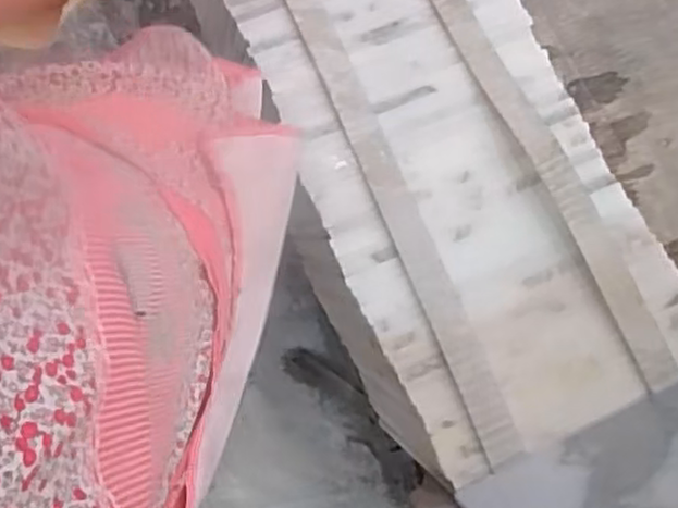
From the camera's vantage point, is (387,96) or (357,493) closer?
(387,96)

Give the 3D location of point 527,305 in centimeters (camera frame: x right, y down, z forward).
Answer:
(18.4, 4.6, 77.2)

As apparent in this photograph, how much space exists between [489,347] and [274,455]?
21.87 inches

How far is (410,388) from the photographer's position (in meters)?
0.75

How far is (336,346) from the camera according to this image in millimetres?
1243

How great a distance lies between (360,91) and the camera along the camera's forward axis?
0.79m

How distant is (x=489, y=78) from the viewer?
0.80 meters

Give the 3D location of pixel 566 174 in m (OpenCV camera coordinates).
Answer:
(0.228, -0.084, 0.773)

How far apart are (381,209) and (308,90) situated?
0.15 metres

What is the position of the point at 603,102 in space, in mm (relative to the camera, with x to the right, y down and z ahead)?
(400, -234, 1149)

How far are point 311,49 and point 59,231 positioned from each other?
564 mm

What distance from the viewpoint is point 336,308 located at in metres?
1.02

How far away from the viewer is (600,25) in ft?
3.84

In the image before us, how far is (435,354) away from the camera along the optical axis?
0.76 metres

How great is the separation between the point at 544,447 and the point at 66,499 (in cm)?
57.6

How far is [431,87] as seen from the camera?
80.1 cm

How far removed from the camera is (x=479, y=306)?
2.518ft

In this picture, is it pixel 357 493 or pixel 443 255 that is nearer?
pixel 443 255

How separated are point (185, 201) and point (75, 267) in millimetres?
202

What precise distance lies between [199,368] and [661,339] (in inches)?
20.09
